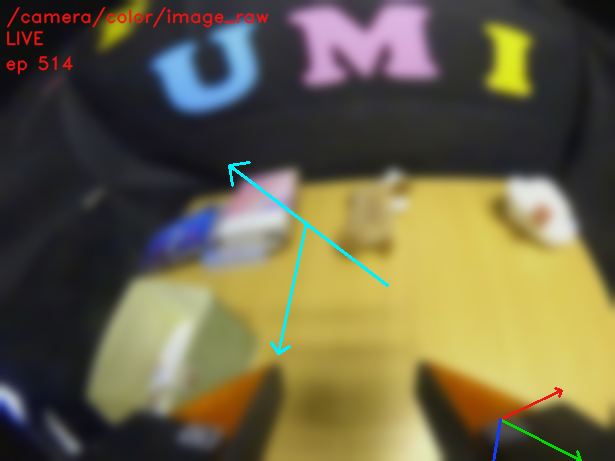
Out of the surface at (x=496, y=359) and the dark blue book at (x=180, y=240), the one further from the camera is the dark blue book at (x=180, y=240).
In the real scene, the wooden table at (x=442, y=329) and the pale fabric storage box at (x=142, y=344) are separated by 52.7 centimeters, point to point.
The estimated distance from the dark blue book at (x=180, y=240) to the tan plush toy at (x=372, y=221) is 48.5 centimeters.
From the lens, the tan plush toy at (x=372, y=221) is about 51.4 centimeters away.
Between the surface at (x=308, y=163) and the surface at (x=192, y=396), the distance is 75.7 centimeters.
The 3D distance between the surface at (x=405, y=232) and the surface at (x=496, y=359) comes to 34.5 centimeters.
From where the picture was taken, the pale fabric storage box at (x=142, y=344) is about 38.4 centimeters away.
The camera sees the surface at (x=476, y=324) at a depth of 33.2 centimeters.
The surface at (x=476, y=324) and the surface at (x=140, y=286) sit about 57.6 centimeters from each other.
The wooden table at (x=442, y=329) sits 34.7 centimeters from the camera.
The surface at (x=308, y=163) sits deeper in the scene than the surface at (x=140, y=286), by 41.5 centimeters.
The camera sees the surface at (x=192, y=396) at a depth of 24.6 centimeters.
